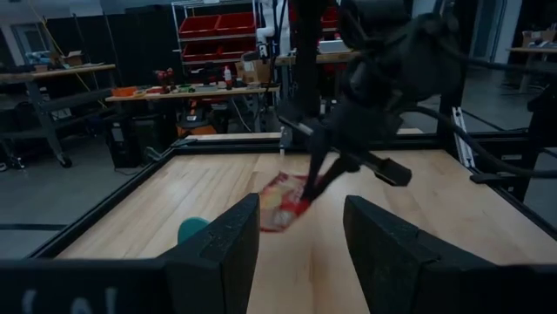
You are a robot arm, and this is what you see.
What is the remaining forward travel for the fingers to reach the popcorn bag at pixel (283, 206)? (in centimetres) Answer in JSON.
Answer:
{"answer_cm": 21.2}
